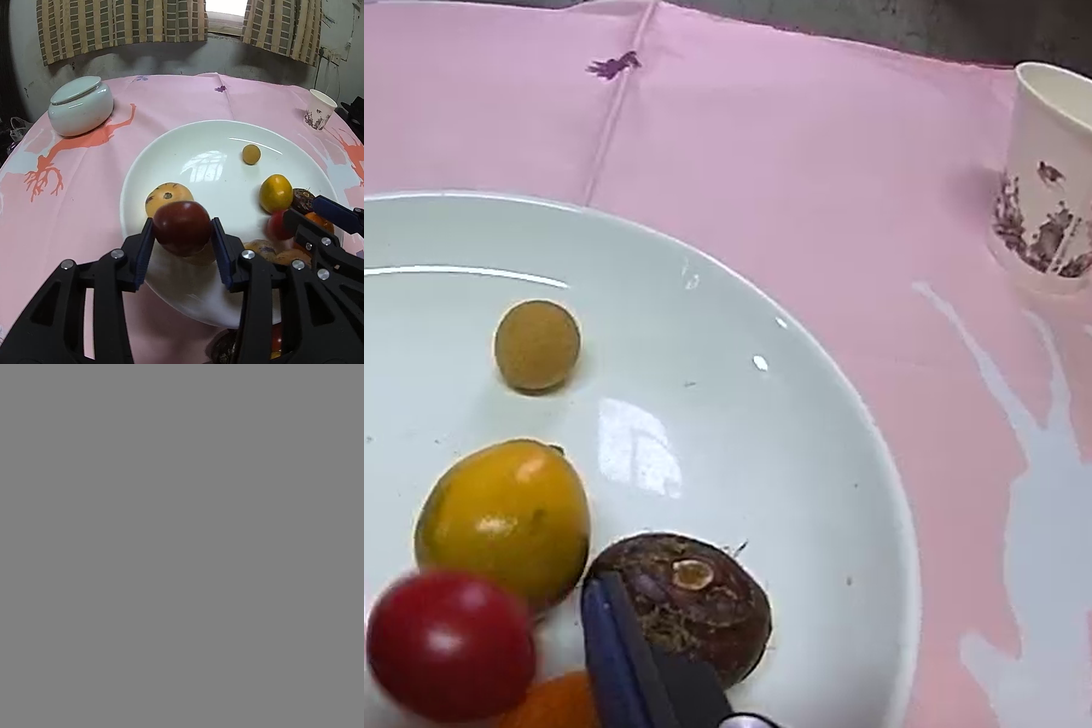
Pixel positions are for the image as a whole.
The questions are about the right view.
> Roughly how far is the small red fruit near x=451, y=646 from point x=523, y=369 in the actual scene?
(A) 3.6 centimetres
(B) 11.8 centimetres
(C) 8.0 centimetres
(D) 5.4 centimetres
B
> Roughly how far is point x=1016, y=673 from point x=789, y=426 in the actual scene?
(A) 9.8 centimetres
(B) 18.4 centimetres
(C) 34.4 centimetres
A
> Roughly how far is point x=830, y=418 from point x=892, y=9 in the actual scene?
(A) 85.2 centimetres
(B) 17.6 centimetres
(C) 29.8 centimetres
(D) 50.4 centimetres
A
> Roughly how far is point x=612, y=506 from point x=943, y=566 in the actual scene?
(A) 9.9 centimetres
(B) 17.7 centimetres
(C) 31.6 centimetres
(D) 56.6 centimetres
A
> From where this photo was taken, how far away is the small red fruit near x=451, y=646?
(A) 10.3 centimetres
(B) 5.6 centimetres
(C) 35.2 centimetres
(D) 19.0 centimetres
A
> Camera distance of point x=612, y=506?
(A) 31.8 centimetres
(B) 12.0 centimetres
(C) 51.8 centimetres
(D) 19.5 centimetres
D
